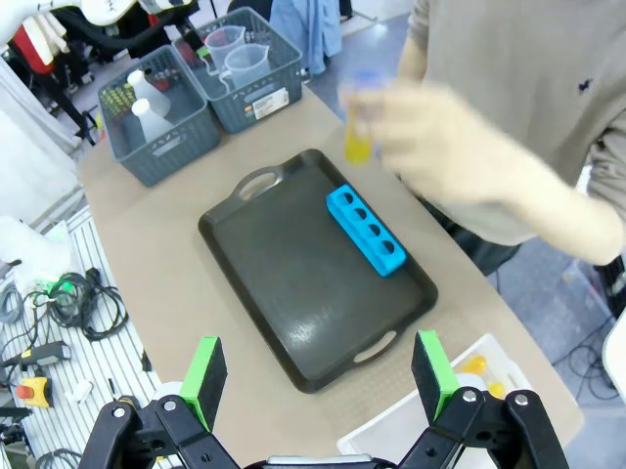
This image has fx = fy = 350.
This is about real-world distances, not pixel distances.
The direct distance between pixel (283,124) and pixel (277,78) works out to 0.111 meters.
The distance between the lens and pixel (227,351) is 0.592 meters.
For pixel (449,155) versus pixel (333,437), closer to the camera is pixel (449,155).
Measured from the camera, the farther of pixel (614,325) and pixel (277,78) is pixel (614,325).
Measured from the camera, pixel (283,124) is 0.767 meters away.
